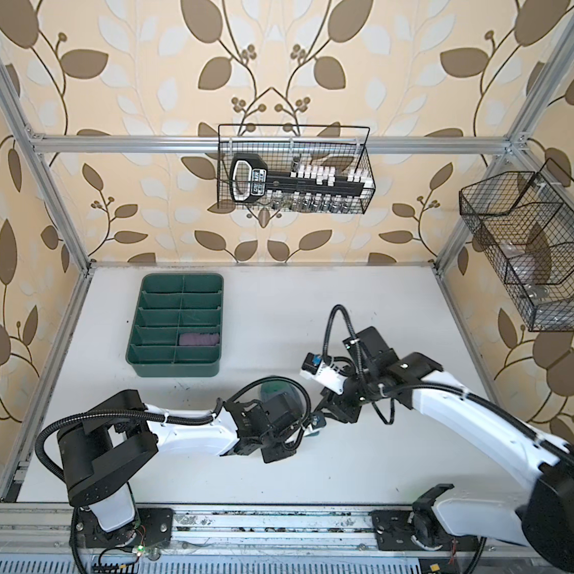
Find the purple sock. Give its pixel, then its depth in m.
(188, 338), 0.982 m
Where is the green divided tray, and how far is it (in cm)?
(178, 303), 104.8 cm
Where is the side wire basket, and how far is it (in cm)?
(568, 267), 73.7 cm
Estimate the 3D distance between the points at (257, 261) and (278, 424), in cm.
69.0
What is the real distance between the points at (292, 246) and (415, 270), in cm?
41.0
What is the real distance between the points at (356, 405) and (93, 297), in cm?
84.5
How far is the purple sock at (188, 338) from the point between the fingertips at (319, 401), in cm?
37.0
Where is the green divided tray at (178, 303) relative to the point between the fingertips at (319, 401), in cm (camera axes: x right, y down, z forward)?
-34.8, -21.3, 22.6
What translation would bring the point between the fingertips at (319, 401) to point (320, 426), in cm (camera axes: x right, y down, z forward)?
-1.5, 2.9, -7.8
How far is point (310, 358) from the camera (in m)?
0.729
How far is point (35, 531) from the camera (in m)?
0.764
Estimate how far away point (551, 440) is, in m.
0.444
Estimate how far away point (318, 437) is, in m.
0.856
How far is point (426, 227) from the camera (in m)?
1.149
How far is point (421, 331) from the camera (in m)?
1.061
